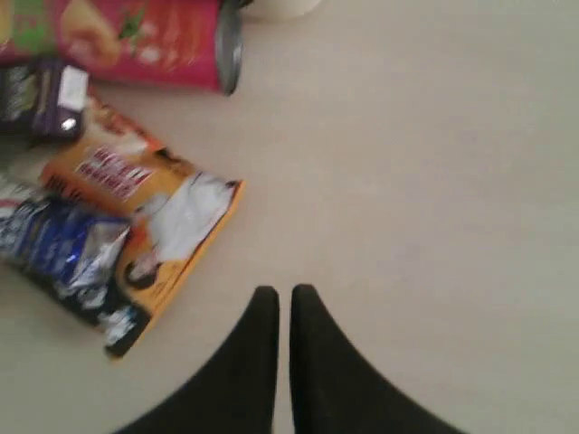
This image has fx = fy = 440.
Q1. distance camera the spot at pixel <23, 119>
In cm, please.
A1. roughly 27.8 centimeters

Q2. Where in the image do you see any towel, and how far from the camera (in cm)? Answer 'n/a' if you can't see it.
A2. n/a

Q3. How far is the spot at pixel <407, 333> to the spot at pixel <42, 127> in cm?
A3. roughly 27.1 centimeters

Q4. Estimate depth: the bag at <155, 225>. In cm, please. Answer 'n/a' if you can't see it.
A4. roughly 28.9 centimeters

